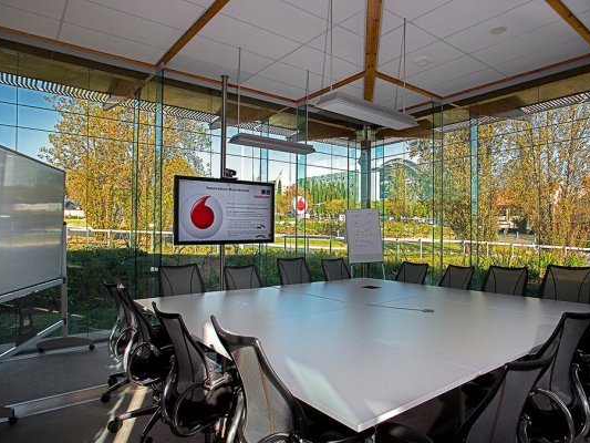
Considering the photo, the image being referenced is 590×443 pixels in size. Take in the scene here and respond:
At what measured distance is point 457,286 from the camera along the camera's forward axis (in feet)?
17.1

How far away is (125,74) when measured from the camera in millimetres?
6189

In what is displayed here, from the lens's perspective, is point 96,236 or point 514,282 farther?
point 96,236

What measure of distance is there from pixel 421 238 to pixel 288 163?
301 centimetres

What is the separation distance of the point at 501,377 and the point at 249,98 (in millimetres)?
6587

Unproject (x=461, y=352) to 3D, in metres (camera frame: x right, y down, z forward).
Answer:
(1.01, 0.79, 2.38)

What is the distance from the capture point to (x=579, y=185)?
5.79 m

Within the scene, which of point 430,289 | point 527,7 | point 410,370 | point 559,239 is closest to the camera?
point 410,370

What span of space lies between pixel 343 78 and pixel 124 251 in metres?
4.25

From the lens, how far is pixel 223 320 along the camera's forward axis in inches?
131

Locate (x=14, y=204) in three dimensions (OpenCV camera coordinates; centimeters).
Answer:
(-274, -17, 422)

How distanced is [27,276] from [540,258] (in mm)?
6944

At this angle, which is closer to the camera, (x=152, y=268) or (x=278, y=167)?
(x=152, y=268)

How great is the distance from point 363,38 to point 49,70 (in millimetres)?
4174

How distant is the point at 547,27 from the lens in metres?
4.38

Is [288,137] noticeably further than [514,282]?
Yes

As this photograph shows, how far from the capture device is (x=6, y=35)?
205 inches

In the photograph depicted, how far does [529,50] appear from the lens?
5002 mm

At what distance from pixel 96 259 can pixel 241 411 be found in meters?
4.93

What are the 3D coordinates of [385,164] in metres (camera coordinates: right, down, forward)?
(1.98, -1.24, 8.68)

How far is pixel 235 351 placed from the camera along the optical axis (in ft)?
6.20

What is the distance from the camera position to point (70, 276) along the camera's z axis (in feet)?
19.5

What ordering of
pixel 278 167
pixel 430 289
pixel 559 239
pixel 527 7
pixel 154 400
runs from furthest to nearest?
pixel 278 167 > pixel 559 239 > pixel 430 289 > pixel 527 7 > pixel 154 400
